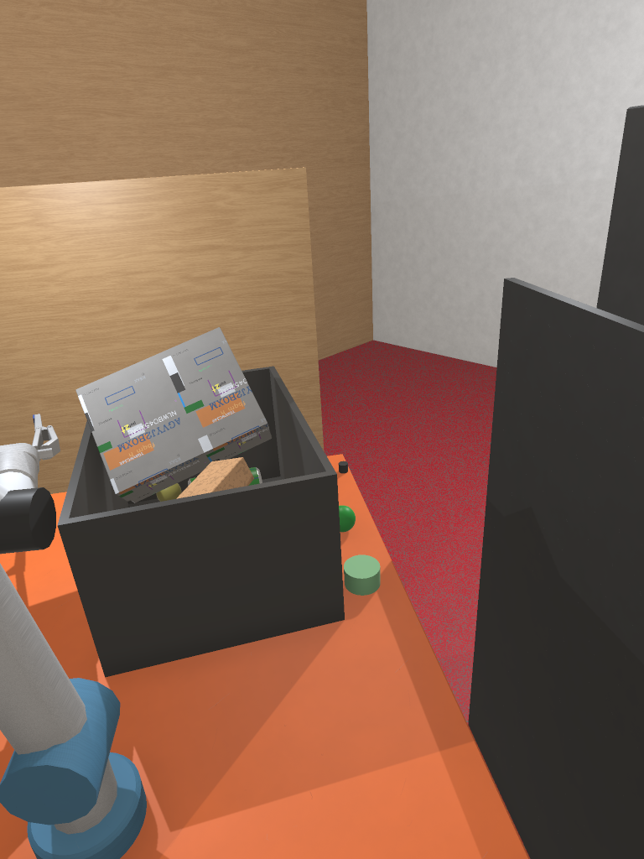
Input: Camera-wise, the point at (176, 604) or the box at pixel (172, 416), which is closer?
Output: The point at (176, 604)
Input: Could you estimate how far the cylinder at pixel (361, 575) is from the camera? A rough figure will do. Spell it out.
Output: Seventy-seven centimetres
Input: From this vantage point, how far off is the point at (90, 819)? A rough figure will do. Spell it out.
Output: Forty-nine centimetres
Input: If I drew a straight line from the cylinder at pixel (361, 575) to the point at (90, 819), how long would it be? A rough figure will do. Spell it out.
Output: Forty-one centimetres
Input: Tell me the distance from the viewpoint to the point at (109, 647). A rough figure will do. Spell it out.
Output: Sixty-six centimetres
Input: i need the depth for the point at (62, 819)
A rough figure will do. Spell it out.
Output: Forty-six centimetres
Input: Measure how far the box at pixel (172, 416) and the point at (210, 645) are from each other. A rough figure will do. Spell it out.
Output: Thirty-one centimetres
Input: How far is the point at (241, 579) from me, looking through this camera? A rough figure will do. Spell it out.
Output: Sixty-seven centimetres
